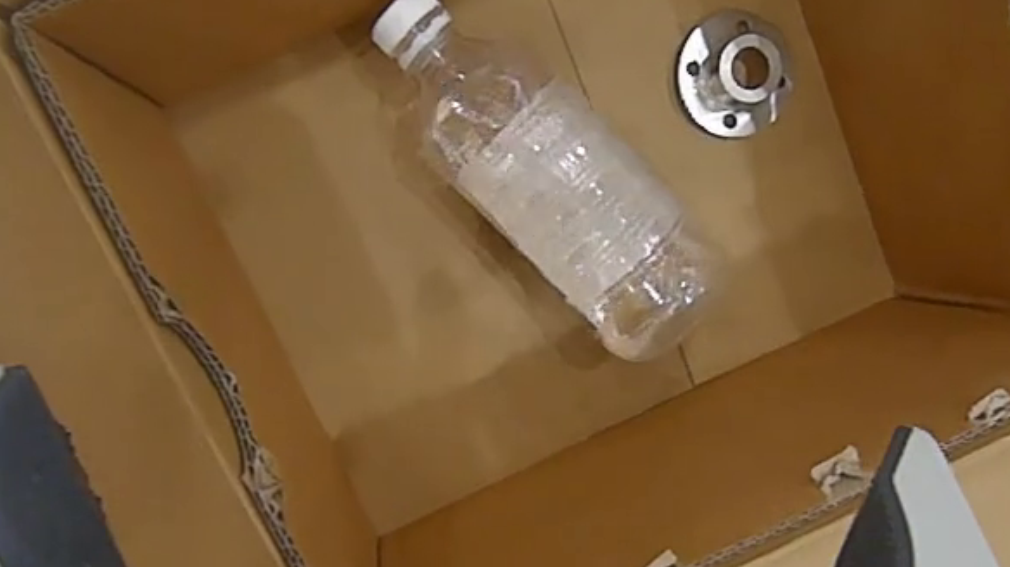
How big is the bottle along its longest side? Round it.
19 cm

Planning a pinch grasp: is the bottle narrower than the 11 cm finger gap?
yes

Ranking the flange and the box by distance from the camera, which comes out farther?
the flange

